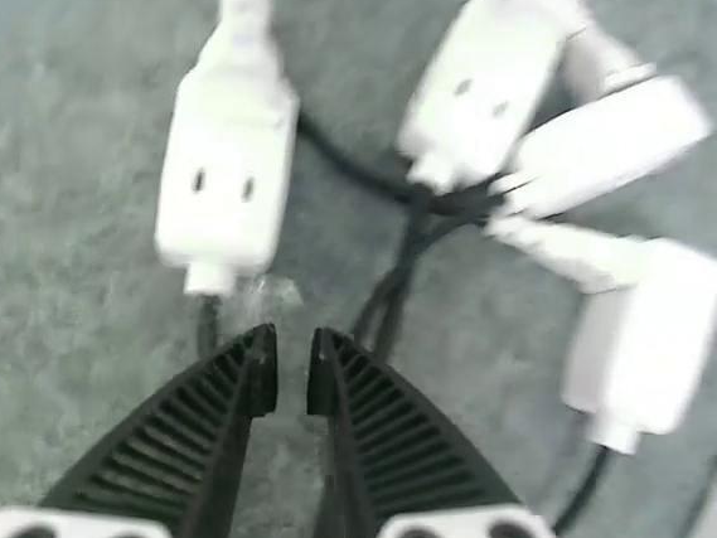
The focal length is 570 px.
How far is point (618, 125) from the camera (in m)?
0.154
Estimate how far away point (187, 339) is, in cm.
15.5
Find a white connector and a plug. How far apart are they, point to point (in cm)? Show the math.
White connector: at (231, 139), depth ≈ 14.2 cm
Plug: at (643, 340), depth ≈ 15.3 cm
Offset across the image ≈ 12.1 cm
Depth offset = 15.3 − 14.2 = 1.1 cm
Distance = √(offset across the image² + depth offset²) = √(12.1² + 1.1²) = 12.1 cm
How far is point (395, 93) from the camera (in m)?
0.175
